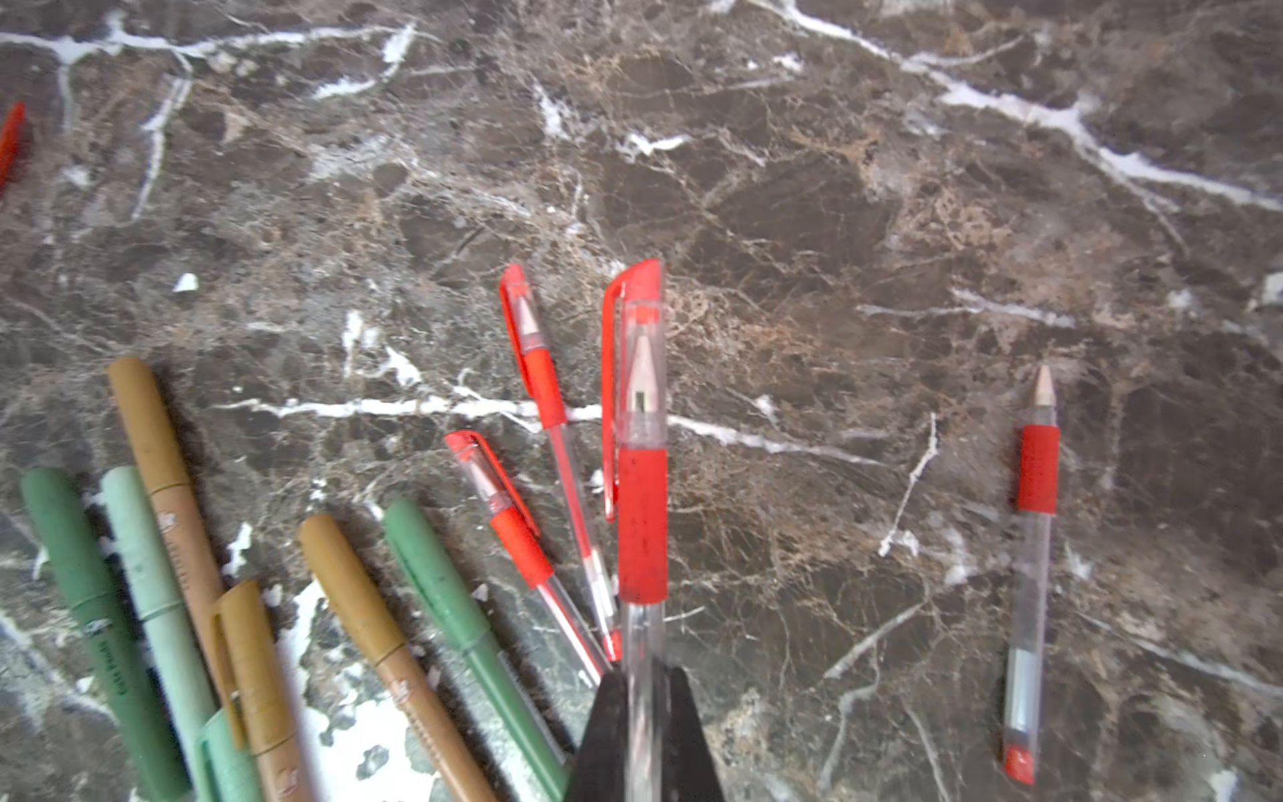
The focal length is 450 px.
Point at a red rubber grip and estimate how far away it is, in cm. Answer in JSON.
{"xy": [1040, 444], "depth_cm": 16.4}
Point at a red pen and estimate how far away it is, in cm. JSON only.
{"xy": [505, 508], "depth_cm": 17.3}
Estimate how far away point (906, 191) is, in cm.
18.9
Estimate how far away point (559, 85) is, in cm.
20.7
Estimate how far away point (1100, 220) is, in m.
0.182
